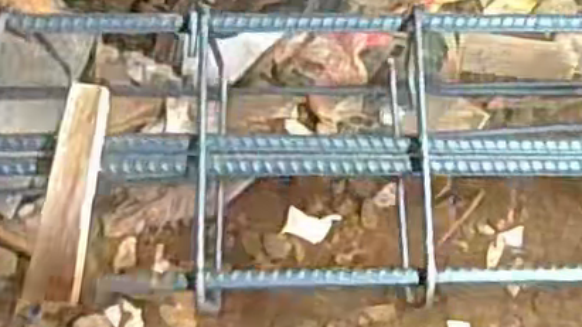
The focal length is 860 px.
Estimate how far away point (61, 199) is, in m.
0.567
